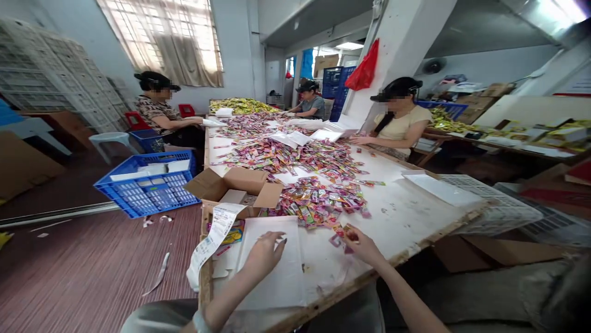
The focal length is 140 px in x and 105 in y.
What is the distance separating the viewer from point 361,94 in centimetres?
125.6

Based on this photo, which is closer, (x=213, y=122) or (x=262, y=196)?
(x=262, y=196)

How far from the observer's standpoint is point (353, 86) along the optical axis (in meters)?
1.223

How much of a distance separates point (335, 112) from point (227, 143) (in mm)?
3764

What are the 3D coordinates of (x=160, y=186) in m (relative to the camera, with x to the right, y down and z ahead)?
(-0.972, 0.205, 1.095)

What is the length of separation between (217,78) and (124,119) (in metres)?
2.617

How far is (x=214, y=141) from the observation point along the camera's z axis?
1254mm

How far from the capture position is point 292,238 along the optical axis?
1.543 feet

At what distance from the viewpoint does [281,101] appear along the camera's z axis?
508.8 centimetres

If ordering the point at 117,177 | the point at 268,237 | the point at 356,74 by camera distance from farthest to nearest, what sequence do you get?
the point at 356,74, the point at 117,177, the point at 268,237

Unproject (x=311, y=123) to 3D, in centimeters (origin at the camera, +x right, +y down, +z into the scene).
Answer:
(23.8, -59.7, 153.2)

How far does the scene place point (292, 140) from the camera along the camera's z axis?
985mm

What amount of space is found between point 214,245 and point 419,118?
1.402 metres

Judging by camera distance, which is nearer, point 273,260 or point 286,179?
point 273,260

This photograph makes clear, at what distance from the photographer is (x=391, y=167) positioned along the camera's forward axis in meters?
0.952

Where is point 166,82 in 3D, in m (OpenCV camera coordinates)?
(-1.005, -0.905, 1.180)

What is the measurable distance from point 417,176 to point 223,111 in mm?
2448

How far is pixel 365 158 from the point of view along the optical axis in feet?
3.573

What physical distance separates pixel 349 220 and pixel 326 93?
4.830m

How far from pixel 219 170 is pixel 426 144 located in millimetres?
2930

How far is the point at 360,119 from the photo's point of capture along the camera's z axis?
1368mm

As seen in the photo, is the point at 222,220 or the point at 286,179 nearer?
the point at 222,220

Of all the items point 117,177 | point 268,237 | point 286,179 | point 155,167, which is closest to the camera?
point 268,237
